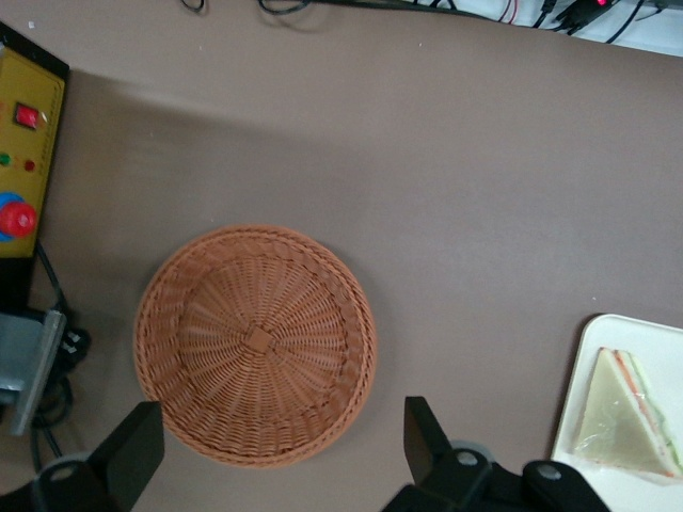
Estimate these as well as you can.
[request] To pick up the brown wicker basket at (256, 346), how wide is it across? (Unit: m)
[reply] roughly 0.290 metres
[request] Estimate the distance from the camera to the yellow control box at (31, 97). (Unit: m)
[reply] roughly 0.476 metres
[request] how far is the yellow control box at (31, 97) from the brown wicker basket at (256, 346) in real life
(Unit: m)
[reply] roughly 0.392 metres
